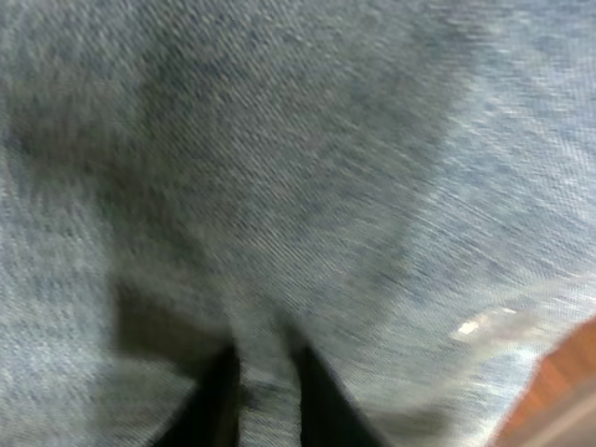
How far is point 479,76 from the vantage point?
0.074 meters

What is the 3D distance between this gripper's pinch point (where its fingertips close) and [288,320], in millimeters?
19

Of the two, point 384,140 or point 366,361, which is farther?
point 366,361

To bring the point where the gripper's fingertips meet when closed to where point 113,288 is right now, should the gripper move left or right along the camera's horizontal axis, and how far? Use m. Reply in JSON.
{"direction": "left", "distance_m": 0.026}

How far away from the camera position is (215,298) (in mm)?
78

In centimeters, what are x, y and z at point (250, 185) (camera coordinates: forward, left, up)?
(7.1, 0.9, 0.7)

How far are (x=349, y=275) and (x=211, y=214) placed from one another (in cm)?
3.2

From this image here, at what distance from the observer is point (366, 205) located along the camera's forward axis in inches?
3.11

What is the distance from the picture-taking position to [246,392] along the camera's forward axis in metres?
0.089

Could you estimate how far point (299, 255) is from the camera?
7.9 centimetres

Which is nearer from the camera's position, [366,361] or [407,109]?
[407,109]

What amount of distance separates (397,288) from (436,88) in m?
0.042

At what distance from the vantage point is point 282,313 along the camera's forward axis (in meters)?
0.082

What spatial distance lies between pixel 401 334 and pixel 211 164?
5.9cm

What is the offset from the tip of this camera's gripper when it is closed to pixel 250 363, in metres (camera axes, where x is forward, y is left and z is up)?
(-0.009, 0.003, 0.004)

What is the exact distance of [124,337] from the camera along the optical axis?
76mm

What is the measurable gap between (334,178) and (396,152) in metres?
0.013

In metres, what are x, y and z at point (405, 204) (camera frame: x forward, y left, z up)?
(0.081, -0.021, 0.004)

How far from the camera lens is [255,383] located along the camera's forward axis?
0.289 ft

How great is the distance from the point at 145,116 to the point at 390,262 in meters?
0.056

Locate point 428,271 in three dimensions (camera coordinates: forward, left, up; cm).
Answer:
(9.0, -2.8, -1.0)

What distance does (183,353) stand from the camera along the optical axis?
8.1 centimetres
